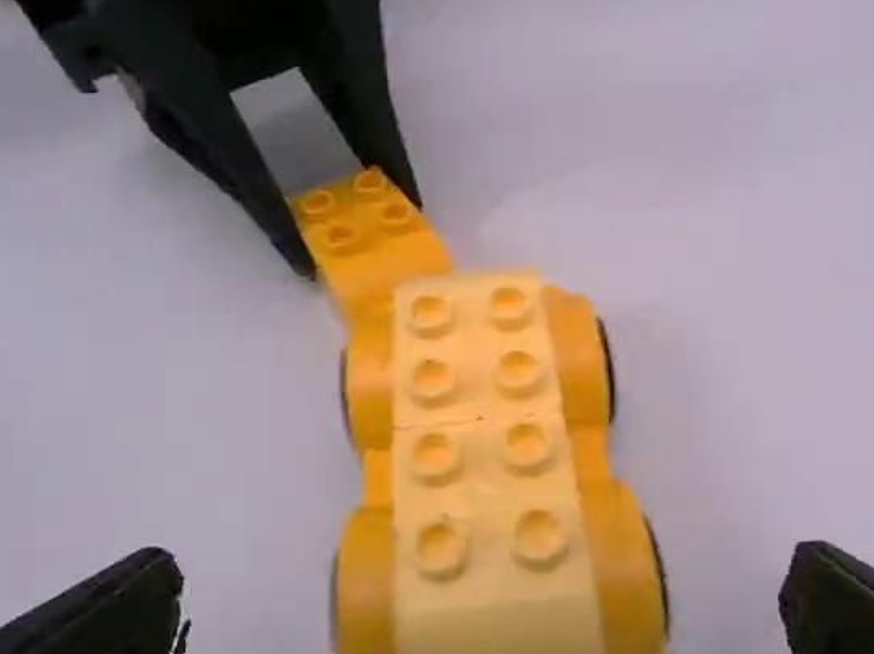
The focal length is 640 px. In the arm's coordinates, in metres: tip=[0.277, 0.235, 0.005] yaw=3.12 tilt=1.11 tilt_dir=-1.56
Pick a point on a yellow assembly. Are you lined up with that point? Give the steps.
Yellow assembly: pixel (502, 592)
Where the gripper would land if it went straight down: (487, 594)
Error right in the picture ≈ 0.002 m
Error up in the picture ≈ 0.000 m
Picture right, in the arm's axes = (cos(yaw), sin(yaw)) = (cos(3.12), sin(3.12)) = (-1.000, 0.022)
Picture up, in the arm's axes = (-sin(yaw), cos(yaw)) = (-0.022, -1.000)
Move = error right × picture right + error up × picture up = 0.002 × (-1.000, 0.022) + 0.000 × (-0.022, -1.000) = (-0.002, 0.000) m
Goal = tip + move = (0.277, 0.235) + (-0.002, 0.000) = (0.275, 0.235) m
Length of the move = √((-0.002)² + 0.000²) = 0.002 m
Lined up (within 0.02 m)? 0.002 < 0.02, so yes
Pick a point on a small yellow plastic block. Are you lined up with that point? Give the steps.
Small yellow plastic block: pixel (371, 241)
Where the gripper would land if it went straight down: (487, 594)
Error right in the picture ≈ -0.033 m
Error up in the picture ≈ 0.100 m
Picture right, in the arm's axes = (cos(yaw), sin(yaw)) = (cos(3.12), sin(3.12)) = (-1.000, 0.022)
Picture up, in the arm's axes = (-sin(yaw), cos(yaw)) = (-0.022, -1.000)
Move = error right × picture right + error up × picture up = -0.033 × (-1.000, 0.022) + 0.100 × (-0.022, -1.000) = (0.031, -0.101) m
Goal = tip + move = (0.277, 0.235) + (0.031, -0.101) = (0.308, 0.134) m
Length of the move = √(0.031² + (-0.101)²) = 0.106 m
Lined up (within 0.02 m)? 0.106 ≥ 0.02, so no
